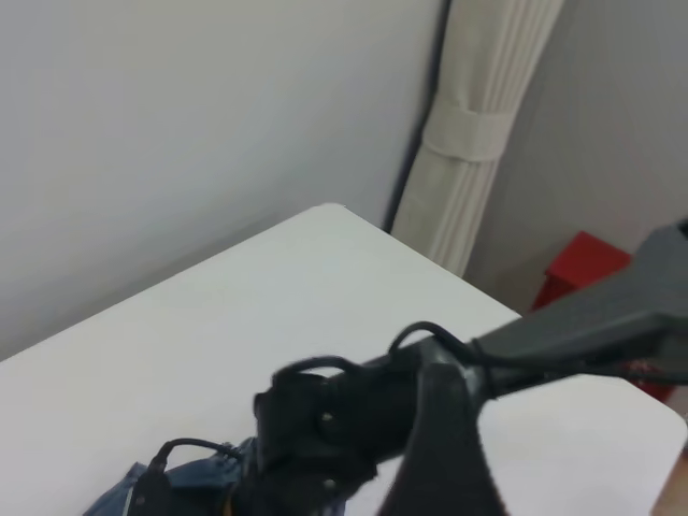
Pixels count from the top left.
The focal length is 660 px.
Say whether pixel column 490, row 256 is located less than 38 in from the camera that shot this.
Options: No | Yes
No
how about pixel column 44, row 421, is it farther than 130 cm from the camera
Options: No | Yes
No
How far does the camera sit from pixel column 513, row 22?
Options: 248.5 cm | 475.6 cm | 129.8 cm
129.8 cm
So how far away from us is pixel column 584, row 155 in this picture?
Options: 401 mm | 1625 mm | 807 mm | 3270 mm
1625 mm
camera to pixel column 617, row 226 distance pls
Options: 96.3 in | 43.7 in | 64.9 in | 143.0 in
64.9 in
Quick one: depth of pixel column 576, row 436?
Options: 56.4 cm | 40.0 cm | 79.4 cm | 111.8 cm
79.4 cm
